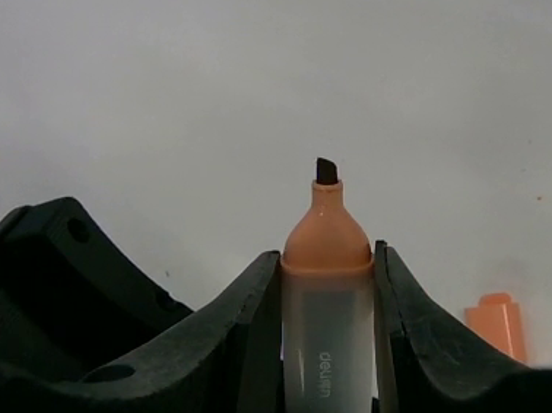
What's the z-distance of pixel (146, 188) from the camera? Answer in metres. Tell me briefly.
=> From where the picture was taken, pixel (146, 188) is about 0.399 metres away.
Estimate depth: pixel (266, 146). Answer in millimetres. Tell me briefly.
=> In camera coordinates, pixel (266, 146) has a depth of 343 millimetres.
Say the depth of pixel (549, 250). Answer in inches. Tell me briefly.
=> Pixel (549, 250) sits 9.4 inches from the camera.
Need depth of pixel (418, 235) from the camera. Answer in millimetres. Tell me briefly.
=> From where the picture was taken, pixel (418, 235) is about 278 millimetres away.
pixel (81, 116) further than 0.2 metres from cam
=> Yes.
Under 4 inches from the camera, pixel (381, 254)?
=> No.
